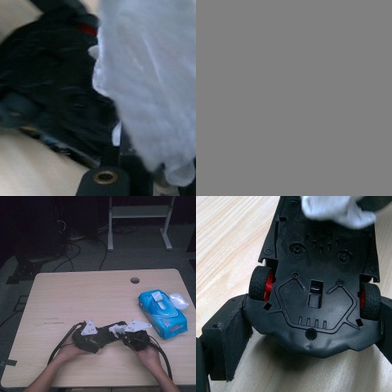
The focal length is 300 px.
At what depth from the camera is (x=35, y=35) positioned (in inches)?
5.99

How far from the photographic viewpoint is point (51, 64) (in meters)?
0.14

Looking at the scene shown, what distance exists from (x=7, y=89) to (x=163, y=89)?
79 mm

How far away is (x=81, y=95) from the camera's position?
4.73 inches

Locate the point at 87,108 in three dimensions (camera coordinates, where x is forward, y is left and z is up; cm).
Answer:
(11.6, 0.4, -0.4)

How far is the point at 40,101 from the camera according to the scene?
13.3cm

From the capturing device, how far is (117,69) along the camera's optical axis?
0.285 ft

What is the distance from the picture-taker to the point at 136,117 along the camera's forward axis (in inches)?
3.35

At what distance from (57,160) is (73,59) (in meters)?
0.05

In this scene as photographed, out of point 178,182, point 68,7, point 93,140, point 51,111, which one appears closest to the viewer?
point 178,182

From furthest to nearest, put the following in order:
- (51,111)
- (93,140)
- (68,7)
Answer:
(68,7) > (51,111) > (93,140)

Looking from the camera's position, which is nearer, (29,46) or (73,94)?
(73,94)

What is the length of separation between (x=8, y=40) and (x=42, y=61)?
2.2 cm

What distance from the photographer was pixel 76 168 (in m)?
0.14

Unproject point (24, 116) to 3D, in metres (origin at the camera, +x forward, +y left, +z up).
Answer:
(0.132, 0.031, -0.008)

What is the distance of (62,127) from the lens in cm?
12.5

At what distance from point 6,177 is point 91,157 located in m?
0.05

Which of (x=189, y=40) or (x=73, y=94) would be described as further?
(x=73, y=94)

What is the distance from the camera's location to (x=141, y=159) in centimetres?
7.7

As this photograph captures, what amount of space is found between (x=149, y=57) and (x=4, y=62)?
0.08 meters

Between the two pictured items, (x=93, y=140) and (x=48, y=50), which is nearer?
(x=93, y=140)

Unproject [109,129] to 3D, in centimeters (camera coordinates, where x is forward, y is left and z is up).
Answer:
(11.0, -0.5, -1.1)

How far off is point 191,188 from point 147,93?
2.9cm
